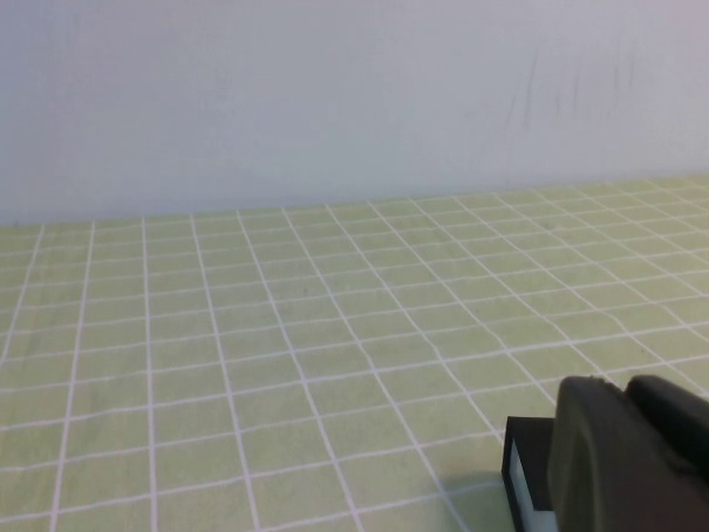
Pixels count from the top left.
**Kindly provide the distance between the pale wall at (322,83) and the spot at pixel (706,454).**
The distance is about 65.9 cm.

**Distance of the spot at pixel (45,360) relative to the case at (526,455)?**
It's about 32.4 cm.

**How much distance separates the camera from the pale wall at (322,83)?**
70.9 cm from the camera.

